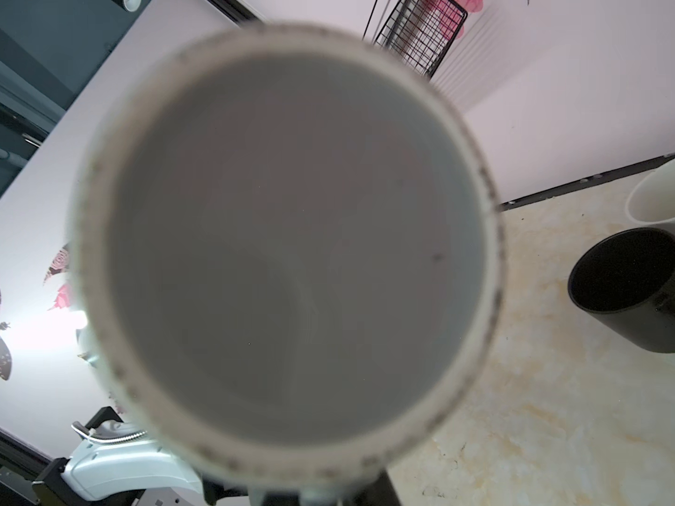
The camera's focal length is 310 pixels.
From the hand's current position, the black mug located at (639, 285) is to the right.
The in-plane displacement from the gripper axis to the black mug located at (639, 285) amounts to 0.31 m right and 0.07 m down.
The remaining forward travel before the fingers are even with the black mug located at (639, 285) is 0.21 m.
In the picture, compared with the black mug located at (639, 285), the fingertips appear lower.
